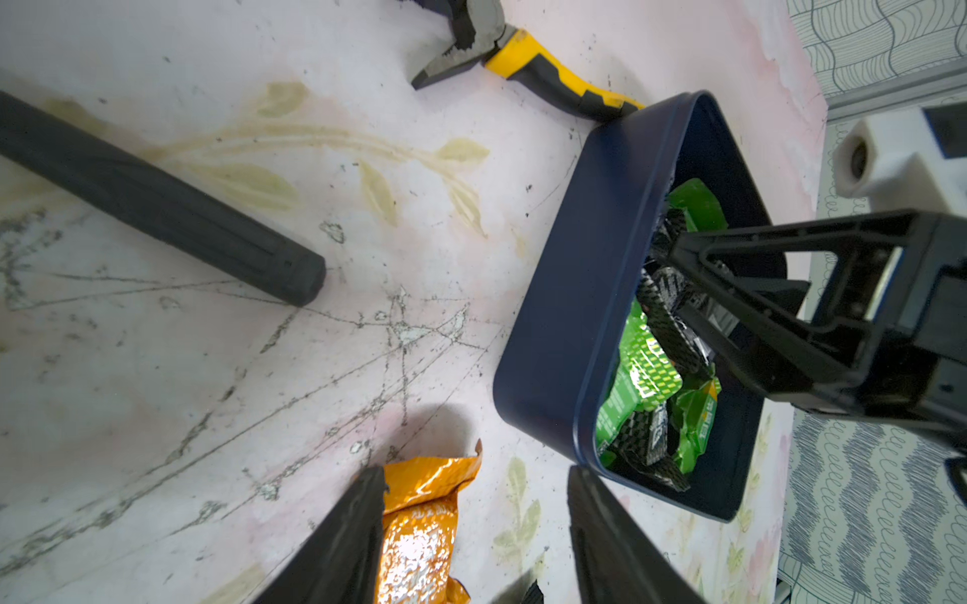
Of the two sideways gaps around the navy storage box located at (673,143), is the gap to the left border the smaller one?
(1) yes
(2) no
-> (2)
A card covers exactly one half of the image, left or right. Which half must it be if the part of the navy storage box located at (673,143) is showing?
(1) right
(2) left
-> (2)
